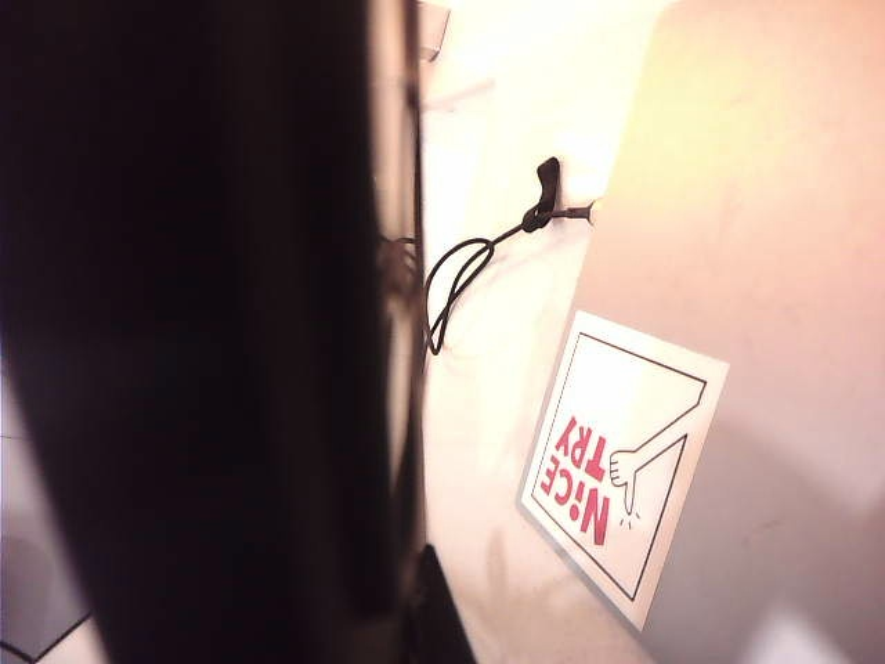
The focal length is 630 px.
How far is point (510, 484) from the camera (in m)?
0.336
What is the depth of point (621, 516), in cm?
22.3
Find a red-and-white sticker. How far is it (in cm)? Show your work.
Position in the image: (631, 404)
Opposite edges: (578, 564), (652, 338)
Apparent size = √((652 - 578)² + (564 - 338)²) = 238 px
Physical size ≈ 9.1 cm
Depth = focal length × physical size / apparent size = 630 × 9.1 / 238 = 24.1 cm
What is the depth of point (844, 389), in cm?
15.7
